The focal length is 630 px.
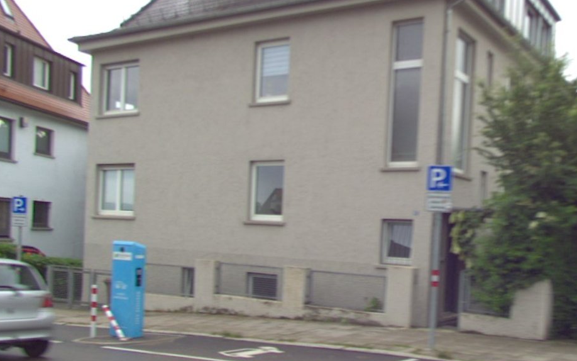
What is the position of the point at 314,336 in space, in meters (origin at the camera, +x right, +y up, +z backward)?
(0.50, -2.88, -11.82)

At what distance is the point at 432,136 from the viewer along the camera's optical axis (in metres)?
13.6

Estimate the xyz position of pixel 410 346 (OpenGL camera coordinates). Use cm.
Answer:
(202, -267, -1004)

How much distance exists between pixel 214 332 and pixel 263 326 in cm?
136

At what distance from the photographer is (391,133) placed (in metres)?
14.4

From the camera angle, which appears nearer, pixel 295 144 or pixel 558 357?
pixel 558 357

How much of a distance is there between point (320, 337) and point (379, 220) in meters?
3.63

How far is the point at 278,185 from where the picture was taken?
705 inches

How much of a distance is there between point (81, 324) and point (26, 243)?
19516 millimetres

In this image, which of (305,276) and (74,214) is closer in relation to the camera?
(305,276)

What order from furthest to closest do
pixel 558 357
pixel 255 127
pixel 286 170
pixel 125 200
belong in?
pixel 125 200, pixel 286 170, pixel 255 127, pixel 558 357

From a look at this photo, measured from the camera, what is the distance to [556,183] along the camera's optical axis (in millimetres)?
10938

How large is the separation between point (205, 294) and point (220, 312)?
0.68 meters

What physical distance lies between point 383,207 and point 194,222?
19.7ft

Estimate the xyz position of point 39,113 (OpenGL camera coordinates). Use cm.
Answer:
(-987, 251, -2728)

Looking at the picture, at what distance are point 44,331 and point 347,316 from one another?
21.4ft

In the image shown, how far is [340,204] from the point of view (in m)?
14.9

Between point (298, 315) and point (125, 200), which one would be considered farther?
point (125, 200)

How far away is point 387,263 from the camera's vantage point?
1408cm

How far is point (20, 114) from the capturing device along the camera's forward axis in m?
26.9

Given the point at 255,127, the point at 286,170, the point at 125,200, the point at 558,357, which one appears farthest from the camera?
the point at 125,200

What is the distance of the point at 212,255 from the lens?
17.3 m

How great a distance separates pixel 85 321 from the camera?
9.10 m
